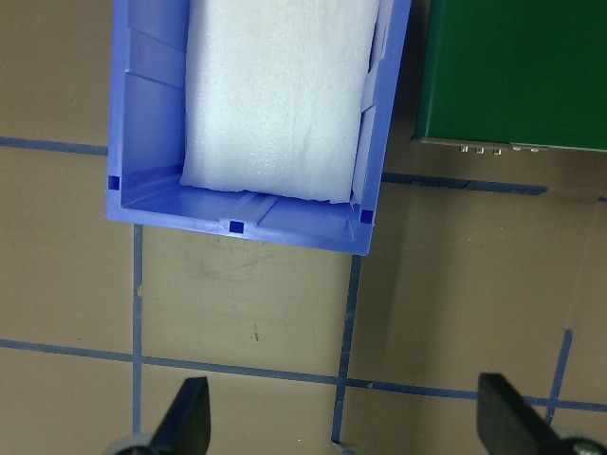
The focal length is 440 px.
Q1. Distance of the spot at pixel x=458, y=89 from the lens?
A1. around 374 mm

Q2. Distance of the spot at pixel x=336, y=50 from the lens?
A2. around 411 mm

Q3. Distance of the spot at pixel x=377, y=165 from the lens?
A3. around 327 mm

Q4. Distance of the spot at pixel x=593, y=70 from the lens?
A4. around 365 mm

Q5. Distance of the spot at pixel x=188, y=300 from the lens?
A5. around 511 mm

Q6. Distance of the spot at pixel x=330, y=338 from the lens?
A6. around 514 mm

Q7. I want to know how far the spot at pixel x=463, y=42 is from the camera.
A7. around 366 mm

